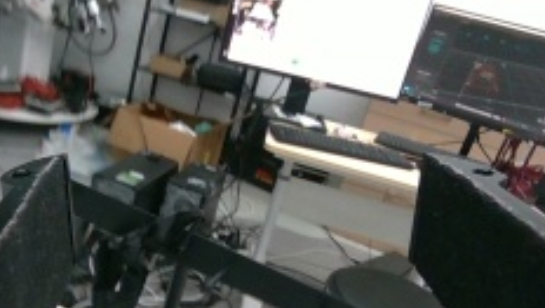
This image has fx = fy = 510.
Which sits closer to the camera, the surface at column 344, row 217 or the surface at column 315, row 50, in this frame?
Answer:
the surface at column 315, row 50
Depth order question: does the surface at column 271, row 182 come after the surface at column 280, row 3 going away from the camera? Reply YES or NO.
Answer:
YES
depth of the surface at column 238, row 212
Answer:
approximately 2.62 m
please estimate depth for the surface at column 109, row 163
Answer:
approximately 2.72 m
does the camera sit more than 0.95 m from the surface at column 386, row 76
Reply YES or NO.
Answer:
YES
